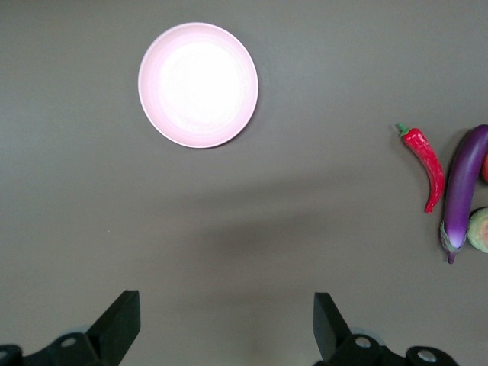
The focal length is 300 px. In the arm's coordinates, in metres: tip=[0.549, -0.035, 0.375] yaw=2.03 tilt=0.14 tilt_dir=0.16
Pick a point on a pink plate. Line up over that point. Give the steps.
Pink plate: at (197, 84)
Where the gripper would land: (249, 174)
Error right in the image ≈ -0.083 m
Error up in the image ≈ 0.157 m
Image right, in the arm's axes = (cos(yaw), sin(yaw)) = (cos(2.03), sin(2.03)) = (-0.443, 0.896)
Image up, in the arm's axes = (-sin(yaw), cos(yaw)) = (-0.896, -0.443)
Move = error right × image right + error up × image up = -0.083 × (-0.443, 0.896) + 0.157 × (-0.896, -0.443) = (-0.104, -0.144) m
New position = tip + move = (0.549, -0.035) + (-0.104, -0.144) = (0.445, -0.179) m
Distance to move = √((-0.104)² + (-0.144)²) = 0.178 m
Lined up before the move (within 0.02 m)? 0.178 ≥ 0.02, so no
